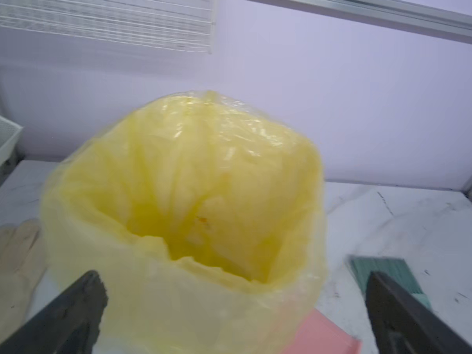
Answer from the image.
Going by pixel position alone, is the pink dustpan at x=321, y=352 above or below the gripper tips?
below
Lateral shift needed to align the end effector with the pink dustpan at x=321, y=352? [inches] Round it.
right 5 in
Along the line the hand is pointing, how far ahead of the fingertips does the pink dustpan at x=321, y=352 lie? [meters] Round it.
0.15 m
